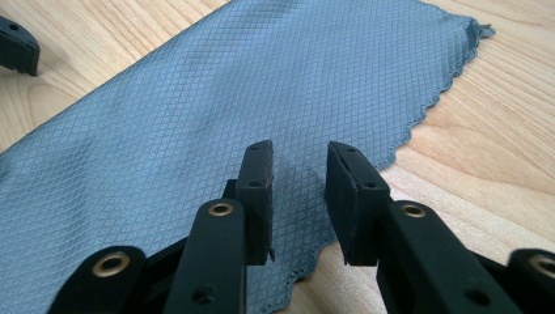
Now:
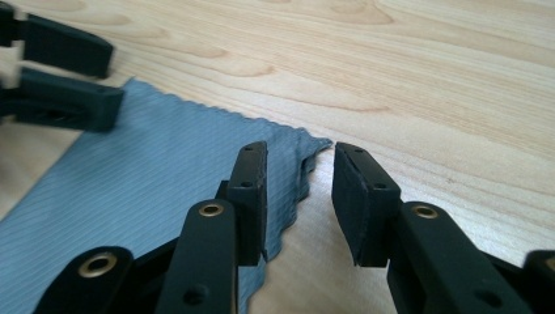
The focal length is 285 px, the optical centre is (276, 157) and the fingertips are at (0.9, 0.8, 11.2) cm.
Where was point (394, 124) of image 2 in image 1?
[546, 36]
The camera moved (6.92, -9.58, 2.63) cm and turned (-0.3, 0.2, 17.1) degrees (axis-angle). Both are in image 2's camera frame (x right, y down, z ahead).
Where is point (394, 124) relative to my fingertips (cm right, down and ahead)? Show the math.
In image 1: (546, 36)
Lens distortion: small
Without the rotation = (546, 36) rotated by (0.3, -0.2, -17.1) degrees = (497, -39)
Shift in y = -39 - 124 = -163 px
Pixels from centre = -39 - 157 = -196 px
Depth = (focal length · move down - pixels from centre · move ahead) / shift = (285 · (-9.58) - (-196) · 2.63) / (-163) = (-2730.3 - (-515.48)) / (-163) = -2214.82 / (-163) = 13.6 cm
Right of the camera = (x - centre x) · depth / focal length = (394 - 276) · 13.6 / 285 = 5.6 cm
Down from the camera = (y - centre y) · depth / focal length = (124 - 157) · 13.6 / 285 = -1.6 cm
Offset = (right, down, depth) - fingertips = (5.6, -1.6, 13.6) - (0.9, 0.8, 11.2) = (4.7, -2.4, 2.4) cm
If I closed now, would that point be between the fingertips? no
